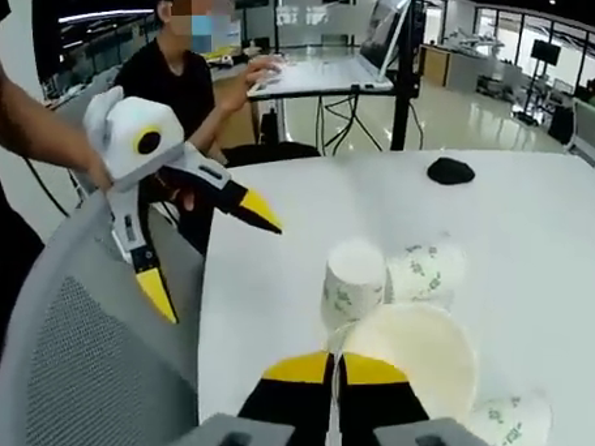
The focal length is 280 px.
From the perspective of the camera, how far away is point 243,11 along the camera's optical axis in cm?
425.4

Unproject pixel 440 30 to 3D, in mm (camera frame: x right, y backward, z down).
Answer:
(2765, -4016, -3990)

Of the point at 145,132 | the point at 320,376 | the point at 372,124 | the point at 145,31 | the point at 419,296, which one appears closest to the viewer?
the point at 320,376

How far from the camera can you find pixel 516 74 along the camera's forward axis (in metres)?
3.104

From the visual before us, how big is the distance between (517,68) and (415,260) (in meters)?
5.297

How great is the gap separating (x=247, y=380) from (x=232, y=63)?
199.1 centimetres

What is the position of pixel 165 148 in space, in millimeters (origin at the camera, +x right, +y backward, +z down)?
(-119, -218, -65)

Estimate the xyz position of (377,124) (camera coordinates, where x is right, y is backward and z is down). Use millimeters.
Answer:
(781, -2531, -990)

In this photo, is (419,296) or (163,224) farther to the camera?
(163,224)

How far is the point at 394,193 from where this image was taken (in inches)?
17.57

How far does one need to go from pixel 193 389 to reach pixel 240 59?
6.905 feet

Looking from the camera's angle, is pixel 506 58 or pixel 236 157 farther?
pixel 506 58

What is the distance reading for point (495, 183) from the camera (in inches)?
18.18

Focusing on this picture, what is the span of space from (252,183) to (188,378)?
13.66 inches

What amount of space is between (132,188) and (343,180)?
356 mm

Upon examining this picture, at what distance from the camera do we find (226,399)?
222 mm

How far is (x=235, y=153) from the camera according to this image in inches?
34.23

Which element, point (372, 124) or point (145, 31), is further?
point (145, 31)

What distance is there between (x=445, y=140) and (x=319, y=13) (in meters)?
3.950

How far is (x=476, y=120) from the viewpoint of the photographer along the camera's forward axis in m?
2.759

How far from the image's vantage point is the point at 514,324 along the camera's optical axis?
241 millimetres

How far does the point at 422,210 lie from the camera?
0.410 m

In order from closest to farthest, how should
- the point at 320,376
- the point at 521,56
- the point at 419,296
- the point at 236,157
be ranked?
the point at 320,376 → the point at 419,296 → the point at 236,157 → the point at 521,56
